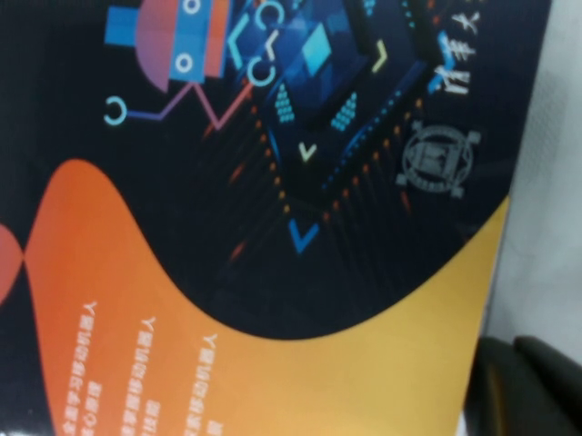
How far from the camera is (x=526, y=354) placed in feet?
0.34

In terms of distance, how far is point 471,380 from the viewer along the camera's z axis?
115mm

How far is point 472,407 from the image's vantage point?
0.11 m

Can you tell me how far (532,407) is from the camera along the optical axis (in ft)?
0.28

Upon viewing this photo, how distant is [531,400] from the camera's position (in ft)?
0.29

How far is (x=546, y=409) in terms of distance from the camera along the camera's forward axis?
86mm

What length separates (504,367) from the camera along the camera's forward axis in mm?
100

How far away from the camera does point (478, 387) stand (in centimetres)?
10.8
